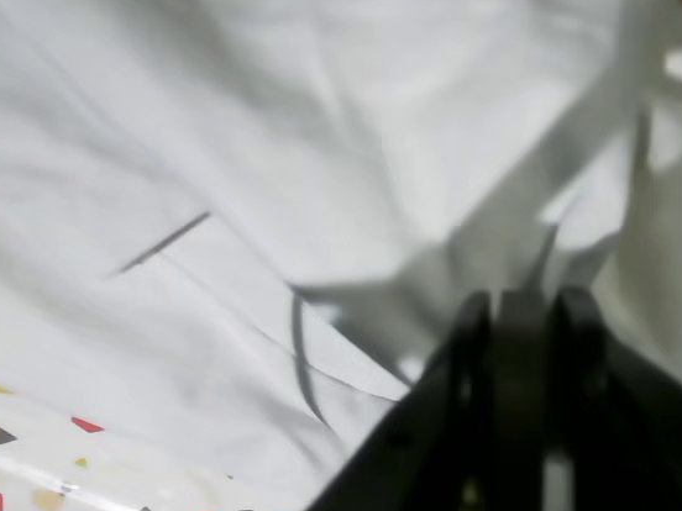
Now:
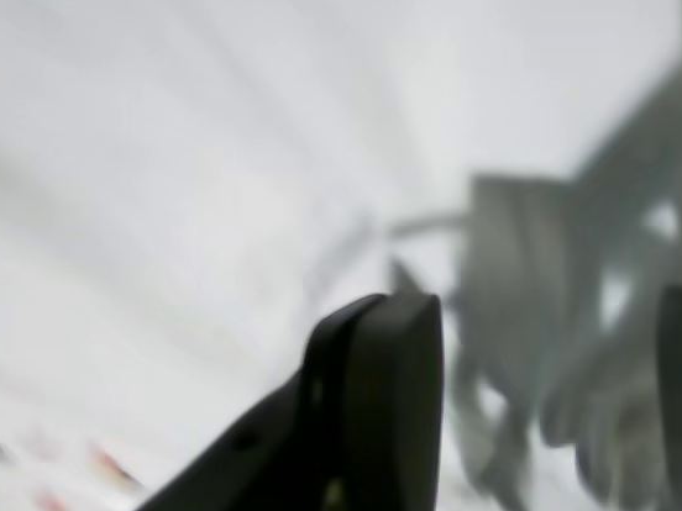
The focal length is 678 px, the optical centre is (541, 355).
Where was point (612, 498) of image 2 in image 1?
hidden
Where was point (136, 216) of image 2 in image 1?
[4, 188]
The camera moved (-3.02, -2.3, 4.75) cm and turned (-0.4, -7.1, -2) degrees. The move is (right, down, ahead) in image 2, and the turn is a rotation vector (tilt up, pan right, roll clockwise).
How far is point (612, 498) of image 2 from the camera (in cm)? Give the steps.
In image 1: hidden, so can't triangulate
Depth by eye ≈ 22.2 cm
